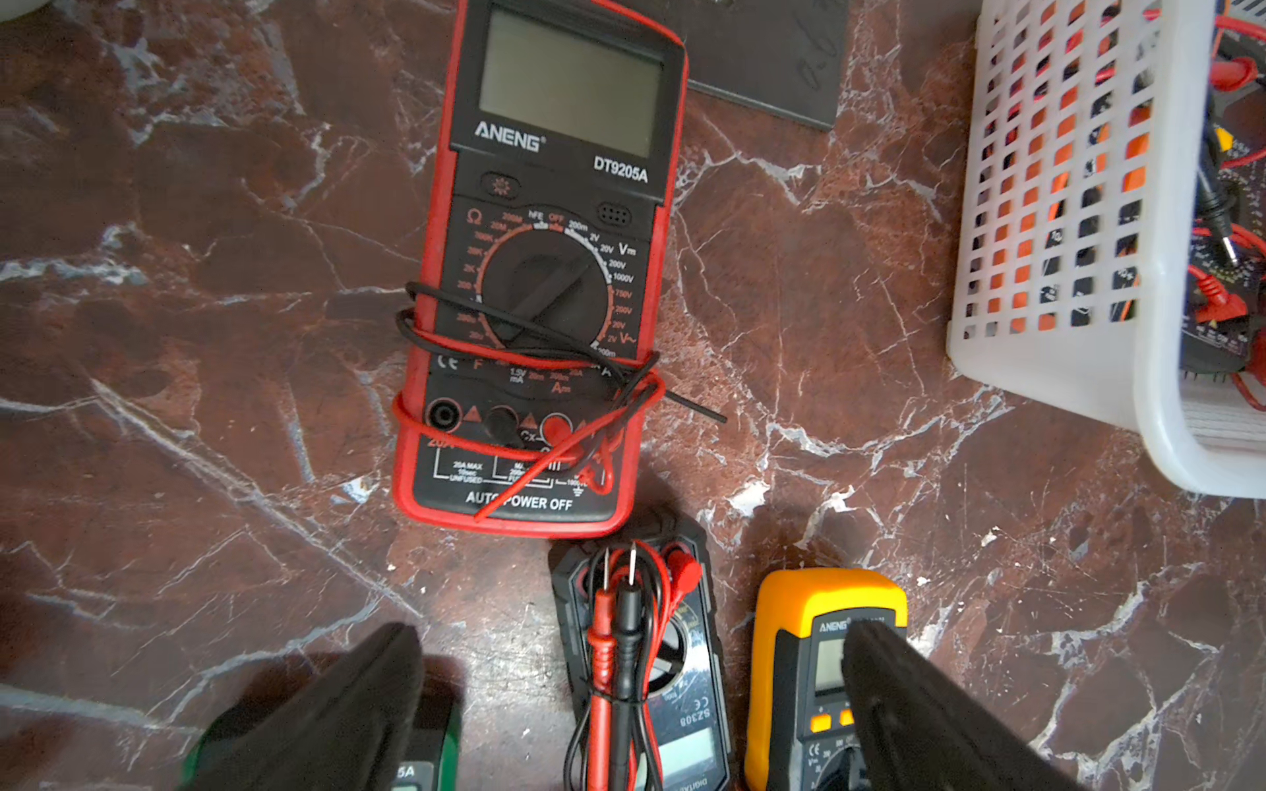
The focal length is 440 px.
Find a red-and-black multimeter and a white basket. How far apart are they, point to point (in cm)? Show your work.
Red-and-black multimeter: pixel (560, 130), depth ~ 15.7 cm
White basket: pixel (1057, 350), depth ~ 17.3 cm
Offset across the image ~ 20.5 cm
Depth offset = 17.3 - 15.7 = 1.6 cm
Distance = sqrt(offset across the image**2 + depth offset**2) = sqrt(20.5**2 + 1.6**2) = 20.6 cm
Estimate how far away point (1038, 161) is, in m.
0.190
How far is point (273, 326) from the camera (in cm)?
16.7
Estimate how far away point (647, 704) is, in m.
0.163
